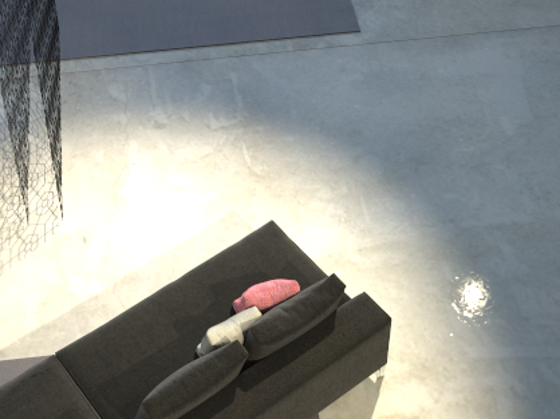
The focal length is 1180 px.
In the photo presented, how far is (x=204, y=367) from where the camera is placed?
6228mm

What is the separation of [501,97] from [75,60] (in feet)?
10.3

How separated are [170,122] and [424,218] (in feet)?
6.18

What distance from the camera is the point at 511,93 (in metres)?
8.58

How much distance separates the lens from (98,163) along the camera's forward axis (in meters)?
8.09

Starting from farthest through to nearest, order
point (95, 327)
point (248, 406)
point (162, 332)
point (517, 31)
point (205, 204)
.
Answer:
point (517, 31) → point (205, 204) → point (95, 327) → point (162, 332) → point (248, 406)

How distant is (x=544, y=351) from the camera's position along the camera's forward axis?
724cm

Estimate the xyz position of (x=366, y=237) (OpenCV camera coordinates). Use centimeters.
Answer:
(54, 16, 774)

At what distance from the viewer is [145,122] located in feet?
27.4

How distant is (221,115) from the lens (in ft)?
27.6

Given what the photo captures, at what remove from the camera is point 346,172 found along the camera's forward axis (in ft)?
26.5

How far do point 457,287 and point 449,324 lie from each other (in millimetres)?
279

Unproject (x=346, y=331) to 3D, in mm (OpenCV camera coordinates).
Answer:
(347, 632, 6613)

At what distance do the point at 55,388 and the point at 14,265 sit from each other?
126 centimetres

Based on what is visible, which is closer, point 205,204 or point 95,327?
point 95,327

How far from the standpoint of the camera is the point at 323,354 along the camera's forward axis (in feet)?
21.4

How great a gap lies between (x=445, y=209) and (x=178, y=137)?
1.87 meters

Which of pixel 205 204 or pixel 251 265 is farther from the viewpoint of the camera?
pixel 205 204

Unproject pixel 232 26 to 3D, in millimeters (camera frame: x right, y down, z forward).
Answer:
(-359, -1399, 9002)

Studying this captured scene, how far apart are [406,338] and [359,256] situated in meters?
0.63

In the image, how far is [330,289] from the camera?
21.5 feet

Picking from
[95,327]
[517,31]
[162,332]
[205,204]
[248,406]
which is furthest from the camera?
[517,31]
